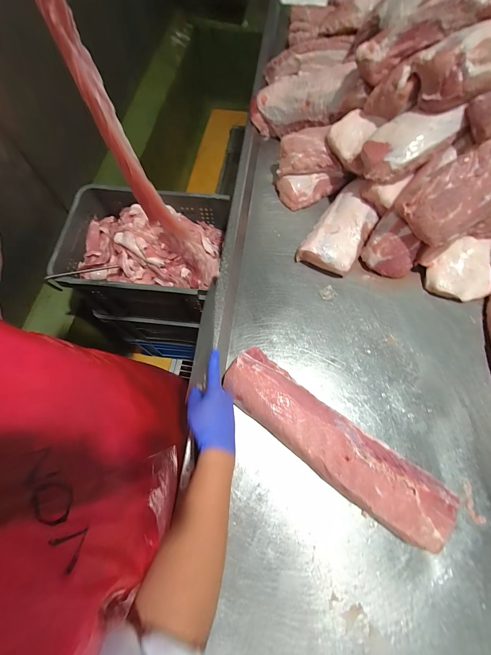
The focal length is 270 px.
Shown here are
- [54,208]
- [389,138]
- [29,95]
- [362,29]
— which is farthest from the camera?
[54,208]

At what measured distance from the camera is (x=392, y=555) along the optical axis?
468 mm

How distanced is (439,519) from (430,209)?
0.575 meters

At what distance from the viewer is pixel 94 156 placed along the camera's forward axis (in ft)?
3.733

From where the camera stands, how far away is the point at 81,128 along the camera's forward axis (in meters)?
1.027

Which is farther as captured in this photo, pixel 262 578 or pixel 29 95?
pixel 29 95

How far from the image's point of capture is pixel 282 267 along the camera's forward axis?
0.695 m

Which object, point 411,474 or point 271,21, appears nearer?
point 411,474

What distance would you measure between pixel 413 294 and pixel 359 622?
0.649 metres

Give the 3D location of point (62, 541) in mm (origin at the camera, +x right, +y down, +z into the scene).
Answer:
(-126, 148, 187)

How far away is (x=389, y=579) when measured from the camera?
0.456m

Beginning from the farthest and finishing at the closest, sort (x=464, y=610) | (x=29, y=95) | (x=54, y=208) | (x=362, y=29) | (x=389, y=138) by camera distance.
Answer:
(x=54, y=208) > (x=29, y=95) > (x=362, y=29) > (x=389, y=138) > (x=464, y=610)

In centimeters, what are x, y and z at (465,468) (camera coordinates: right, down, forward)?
(42.0, 27.0, 51.8)

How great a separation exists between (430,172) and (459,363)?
0.426 meters

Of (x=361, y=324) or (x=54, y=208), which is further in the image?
(x=54, y=208)

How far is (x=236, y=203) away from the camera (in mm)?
734

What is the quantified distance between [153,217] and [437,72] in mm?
651

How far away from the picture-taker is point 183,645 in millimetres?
247

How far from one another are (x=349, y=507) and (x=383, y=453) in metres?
0.117

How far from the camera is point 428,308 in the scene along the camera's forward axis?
65.4cm

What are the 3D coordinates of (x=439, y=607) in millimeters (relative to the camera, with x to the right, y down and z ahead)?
(315, 454, 440)

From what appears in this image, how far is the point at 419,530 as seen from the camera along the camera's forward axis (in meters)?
0.442

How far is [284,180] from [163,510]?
78.6 cm
